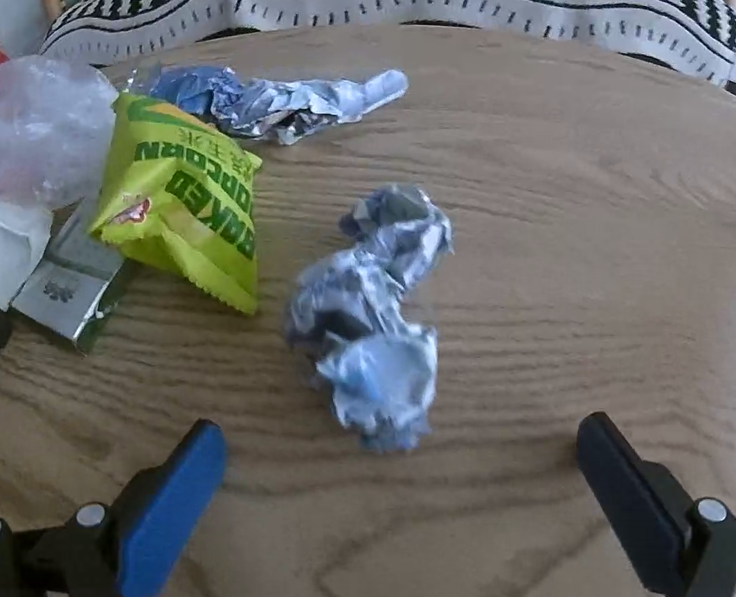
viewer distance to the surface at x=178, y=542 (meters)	0.077
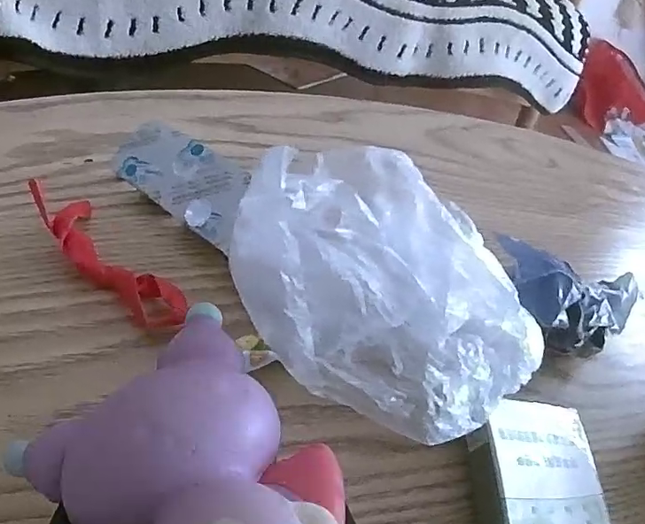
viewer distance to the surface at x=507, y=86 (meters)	0.939
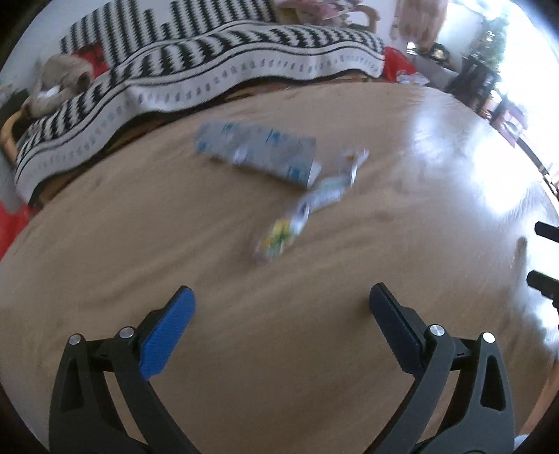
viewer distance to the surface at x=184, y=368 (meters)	0.093
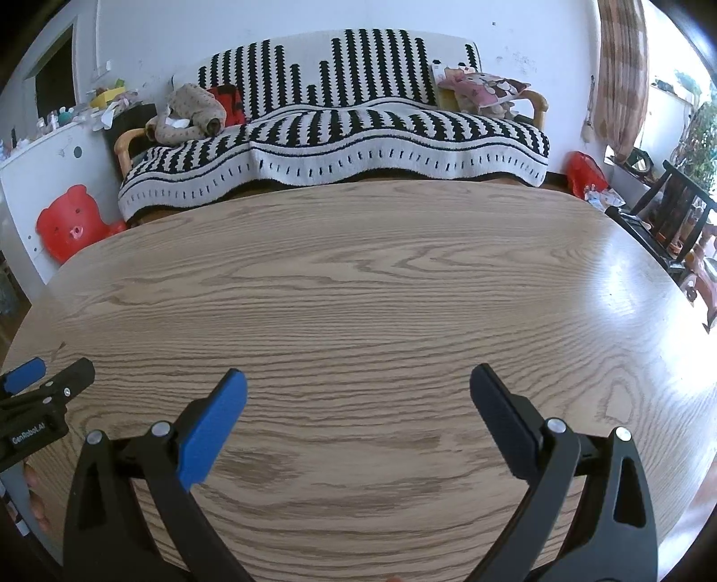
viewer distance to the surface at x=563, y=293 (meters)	0.215
